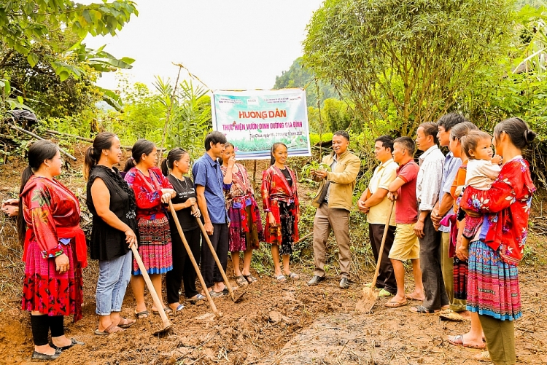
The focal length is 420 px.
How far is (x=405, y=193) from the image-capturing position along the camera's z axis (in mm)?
4410

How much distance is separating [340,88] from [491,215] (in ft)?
12.7

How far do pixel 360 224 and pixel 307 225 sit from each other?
0.84 m

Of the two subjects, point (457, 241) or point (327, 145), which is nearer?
point (457, 241)

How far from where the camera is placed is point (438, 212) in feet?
12.2

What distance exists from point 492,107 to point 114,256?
6127mm

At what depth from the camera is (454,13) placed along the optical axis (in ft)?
17.3

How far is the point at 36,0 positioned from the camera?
10.2 feet

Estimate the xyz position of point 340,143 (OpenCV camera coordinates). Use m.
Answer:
(0.82, -0.48, 5.15)

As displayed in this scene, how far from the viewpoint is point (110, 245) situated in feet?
11.7

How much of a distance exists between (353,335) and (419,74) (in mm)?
4128

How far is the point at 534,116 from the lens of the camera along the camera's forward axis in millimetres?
6730

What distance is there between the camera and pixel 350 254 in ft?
18.1

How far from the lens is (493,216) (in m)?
2.76

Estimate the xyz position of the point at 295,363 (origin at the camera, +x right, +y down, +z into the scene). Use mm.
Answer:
(152, 1278, 2943)

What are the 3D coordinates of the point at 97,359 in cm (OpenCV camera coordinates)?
(-131, 132, 310)

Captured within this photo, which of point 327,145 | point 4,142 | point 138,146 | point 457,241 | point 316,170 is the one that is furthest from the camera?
point 327,145

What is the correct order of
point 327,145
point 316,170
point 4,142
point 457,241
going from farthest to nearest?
point 327,145 → point 4,142 → point 316,170 → point 457,241

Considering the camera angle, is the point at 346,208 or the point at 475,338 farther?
the point at 346,208

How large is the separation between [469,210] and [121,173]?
10.3ft

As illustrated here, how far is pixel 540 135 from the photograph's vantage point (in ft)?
22.6

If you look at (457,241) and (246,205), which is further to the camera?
(246,205)

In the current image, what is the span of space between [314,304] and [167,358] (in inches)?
70.3
